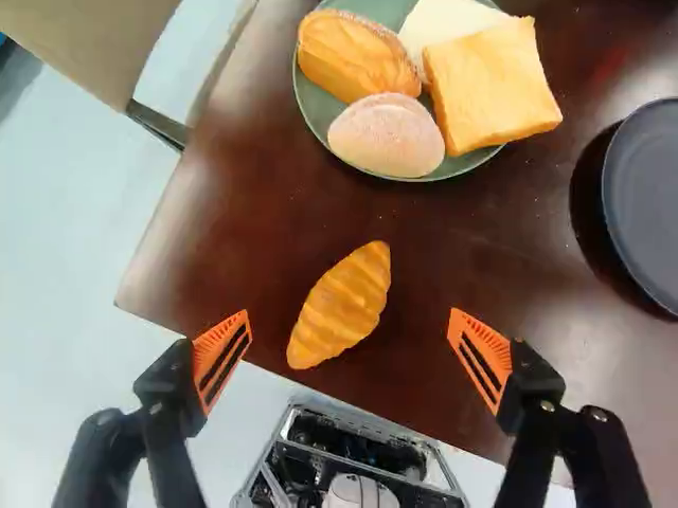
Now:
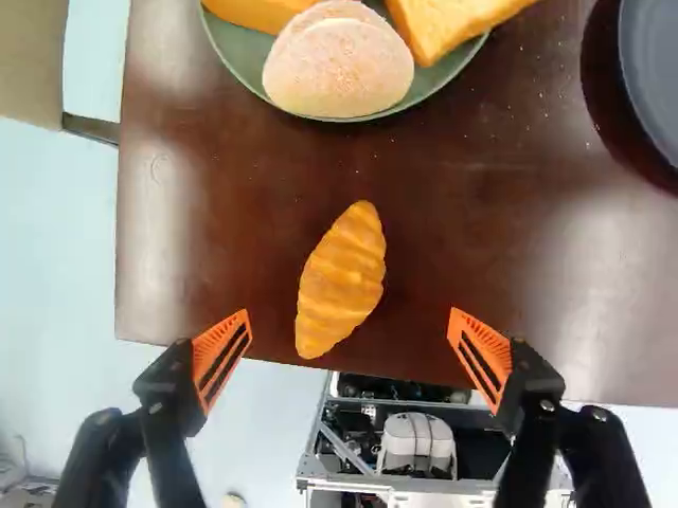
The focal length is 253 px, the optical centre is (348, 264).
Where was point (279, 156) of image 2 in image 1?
[319, 188]
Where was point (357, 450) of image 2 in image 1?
[295, 504]
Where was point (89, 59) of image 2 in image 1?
[161, 65]
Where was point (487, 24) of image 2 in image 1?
[506, 139]
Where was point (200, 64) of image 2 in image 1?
[279, 104]
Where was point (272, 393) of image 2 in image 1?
[219, 421]
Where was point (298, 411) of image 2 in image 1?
[240, 449]
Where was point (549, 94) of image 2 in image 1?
[542, 200]
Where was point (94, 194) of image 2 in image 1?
[118, 175]
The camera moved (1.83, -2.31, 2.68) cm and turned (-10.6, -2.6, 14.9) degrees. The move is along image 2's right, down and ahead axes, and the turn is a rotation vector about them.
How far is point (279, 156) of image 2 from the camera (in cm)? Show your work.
Match in image 1: (319, 188)
Lens distortion: small
With the camera's turn undone = (319, 188) rotated by (10.6, 2.6, -14.9) degrees = (303, 144)
Shift in x = 303 − 279 = 24 px
Pixels from centre = 303 − 348 = -45 px
Depth = (focal length × move right − pixels from centre × move ahead) ÷ shift = (253 × 1.83 − (-45) × 2.68) ÷ 24 = (462.99 − (-120.6)) ÷ 24 = 583.59 ÷ 24 = 24.3 cm
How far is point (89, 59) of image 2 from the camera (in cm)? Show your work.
Match in image 1: (161, 65)
Lens distortion: too large to triangulate
Estimated depth ≈ 94.9 cm
